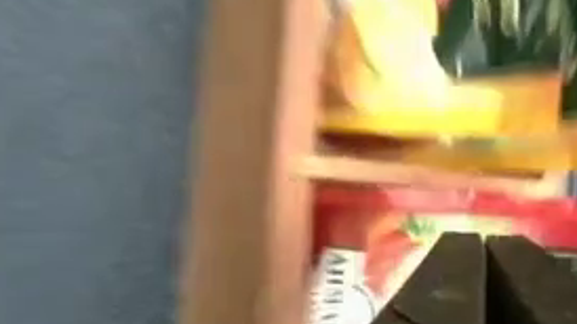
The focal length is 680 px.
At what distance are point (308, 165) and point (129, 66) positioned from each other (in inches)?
2.32

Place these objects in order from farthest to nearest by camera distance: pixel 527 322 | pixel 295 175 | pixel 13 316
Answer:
pixel 13 316
pixel 295 175
pixel 527 322

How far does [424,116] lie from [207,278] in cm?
5.9

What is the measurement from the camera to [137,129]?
0.16 metres

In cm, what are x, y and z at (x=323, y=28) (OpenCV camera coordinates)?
(0.7, -2.5, 12.8)

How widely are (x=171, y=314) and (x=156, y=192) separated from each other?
2.8 cm

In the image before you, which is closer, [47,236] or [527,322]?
[527,322]

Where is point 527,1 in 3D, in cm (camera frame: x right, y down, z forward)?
(4.7, -3.2, 12.8)

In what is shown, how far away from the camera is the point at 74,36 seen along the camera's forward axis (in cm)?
15.9

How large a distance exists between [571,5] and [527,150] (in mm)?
30

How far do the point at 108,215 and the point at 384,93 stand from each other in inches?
2.70

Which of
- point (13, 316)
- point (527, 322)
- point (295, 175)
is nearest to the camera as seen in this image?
point (527, 322)

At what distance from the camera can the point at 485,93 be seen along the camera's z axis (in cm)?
13.2

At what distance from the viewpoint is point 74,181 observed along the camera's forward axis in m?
0.16

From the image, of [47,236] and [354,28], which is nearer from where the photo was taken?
[354,28]

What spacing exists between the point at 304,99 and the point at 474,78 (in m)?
0.04

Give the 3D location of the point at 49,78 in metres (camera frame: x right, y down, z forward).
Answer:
(-0.050, -0.018, 0.157)

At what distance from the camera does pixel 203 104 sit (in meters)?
0.17

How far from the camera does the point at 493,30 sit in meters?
0.13

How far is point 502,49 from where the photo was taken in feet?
0.43

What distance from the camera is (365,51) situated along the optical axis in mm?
136

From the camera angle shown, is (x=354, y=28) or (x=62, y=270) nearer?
(x=354, y=28)

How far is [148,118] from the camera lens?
0.17 m
